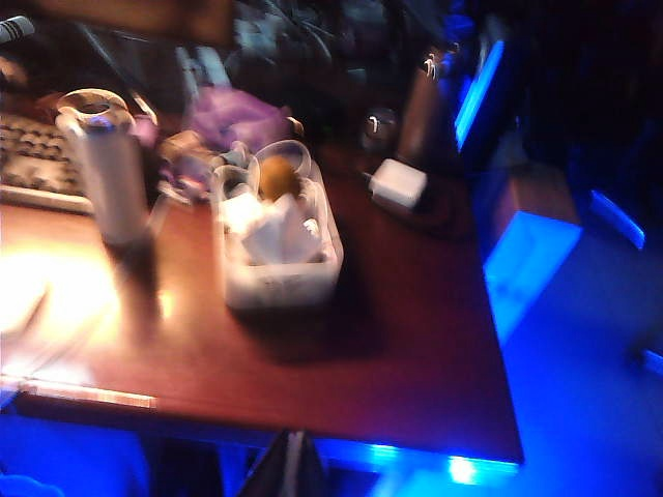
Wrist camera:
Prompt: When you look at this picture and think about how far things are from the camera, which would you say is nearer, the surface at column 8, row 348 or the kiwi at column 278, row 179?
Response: surface at column 8, row 348

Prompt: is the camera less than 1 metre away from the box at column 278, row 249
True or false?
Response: True.

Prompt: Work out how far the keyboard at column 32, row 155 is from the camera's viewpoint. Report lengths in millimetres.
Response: 699

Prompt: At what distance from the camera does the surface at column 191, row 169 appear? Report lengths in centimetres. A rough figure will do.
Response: 77

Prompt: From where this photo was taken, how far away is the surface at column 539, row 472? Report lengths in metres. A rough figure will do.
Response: 1.37

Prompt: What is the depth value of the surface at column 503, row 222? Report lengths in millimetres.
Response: 858

